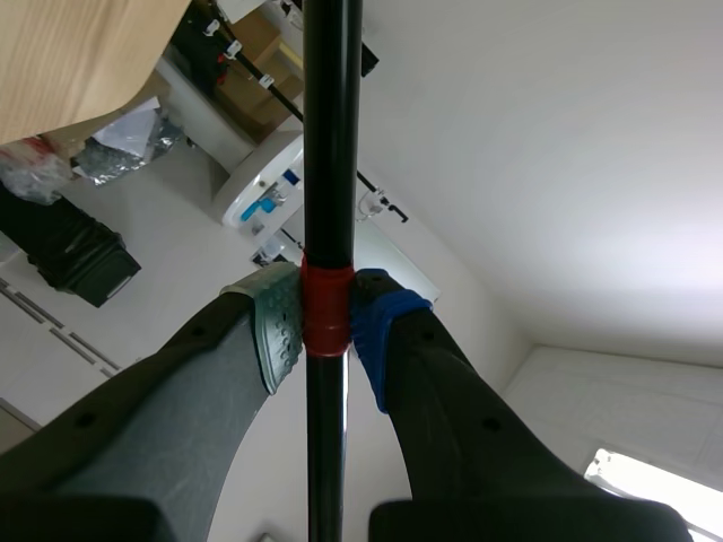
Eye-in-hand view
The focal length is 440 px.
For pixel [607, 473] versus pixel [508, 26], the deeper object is pixel [607, 473].
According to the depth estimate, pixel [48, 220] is 1.74 m from the camera.
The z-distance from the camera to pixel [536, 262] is 2.13 m.
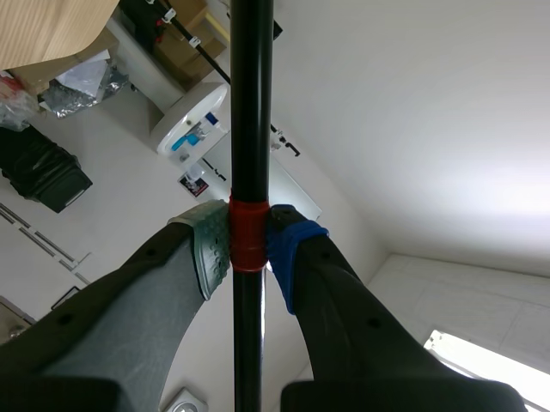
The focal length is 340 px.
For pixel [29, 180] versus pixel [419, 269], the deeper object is pixel [419, 269].
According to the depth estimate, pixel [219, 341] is 2.40 m from the camera.
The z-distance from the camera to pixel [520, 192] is 1.49 m.
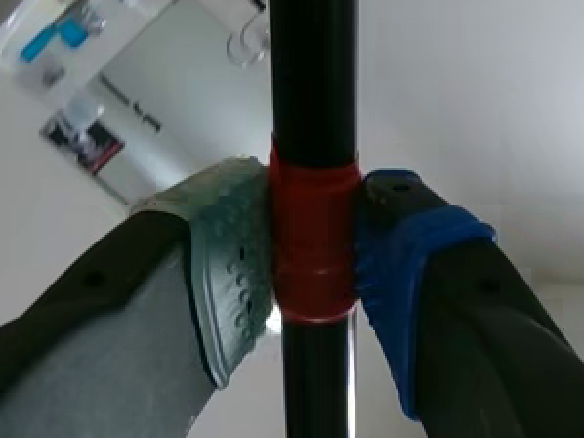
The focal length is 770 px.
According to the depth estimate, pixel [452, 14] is 1.96 m from the camera.
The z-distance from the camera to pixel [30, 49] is 2.18 m.
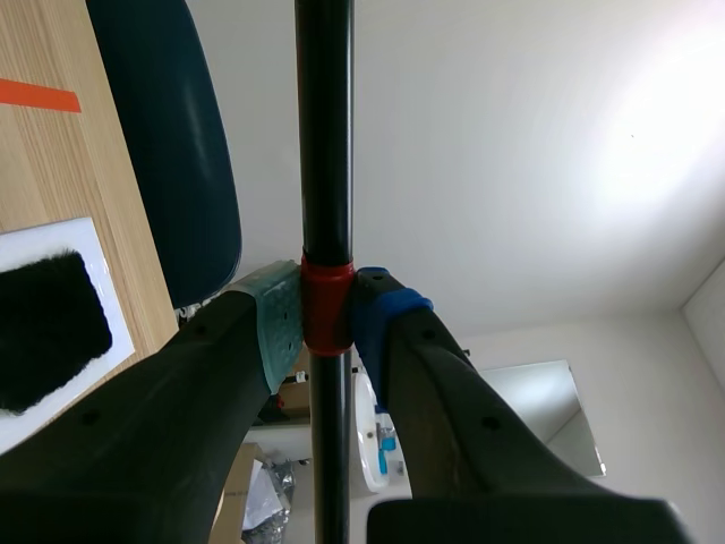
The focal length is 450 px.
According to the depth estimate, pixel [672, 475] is 2.14 m from the camera.
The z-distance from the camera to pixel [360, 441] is 2.08 m.
